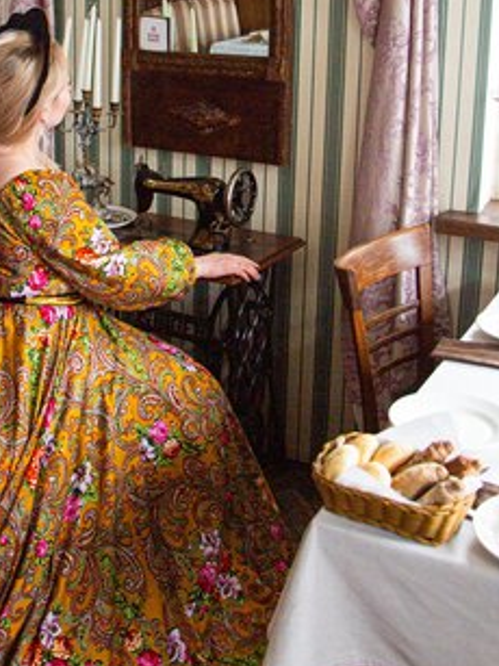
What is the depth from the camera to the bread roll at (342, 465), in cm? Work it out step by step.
Opposite edges: (322, 475), (357, 450)
Real size across the view ~ 6.2 cm
Size in the image = sqrt((357 - 322)**2 + (475 - 450)**2) = 43 px
Focal length ~ 1080 px
Distance = focal length * real size / size in the image = 1080 * 6.2 / 43 = 155.7 cm
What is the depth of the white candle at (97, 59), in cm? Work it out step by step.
Opposite edges: (97, 19), (96, 110)
Real size across the view ~ 27.2 cm
Size in the image = sqrt((97 - 96)**2 + (110 - 19)**2) = 91 px
Distance = focal length * real size / size in the image = 1080 * 27.2 / 91 = 322.8 cm
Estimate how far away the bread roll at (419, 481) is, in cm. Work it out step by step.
Opposite edges: (397, 493), (438, 463)
Real size across the view ~ 7.2 cm
Size in the image = sqrt((438 - 397)**2 + (493 - 463)**2) = 51 px
Distance = focal length * real size / size in the image = 1080 * 7.2 / 51 = 152.5 cm
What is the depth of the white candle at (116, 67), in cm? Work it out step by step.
Opposite edges: (118, 17), (114, 106)
Real size across the view ~ 24.9 cm
Size in the image = sqrt((118 - 114)**2 + (106 - 17)**2) = 89 px
Distance = focal length * real size / size in the image = 1080 * 24.9 / 89 = 302.2 cm
